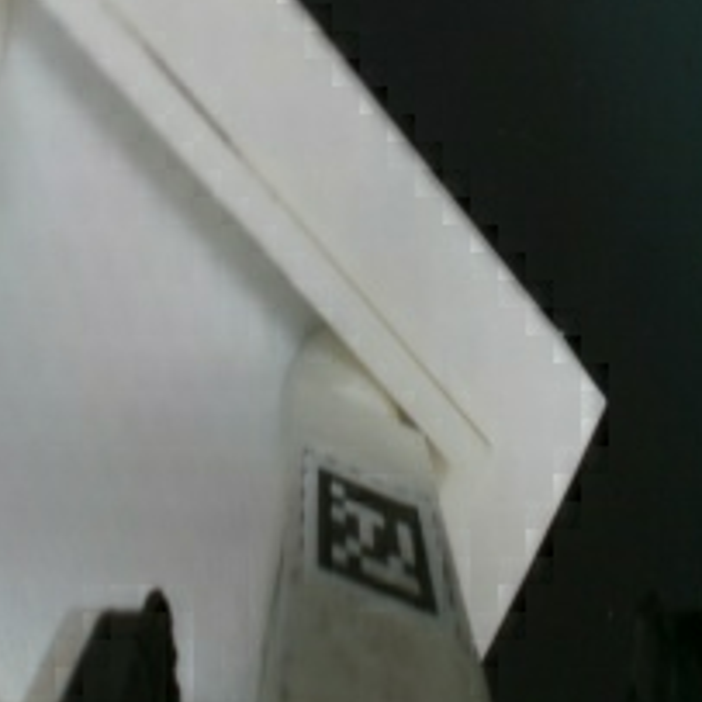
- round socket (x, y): round socket not visible
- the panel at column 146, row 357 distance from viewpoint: 0.151 m
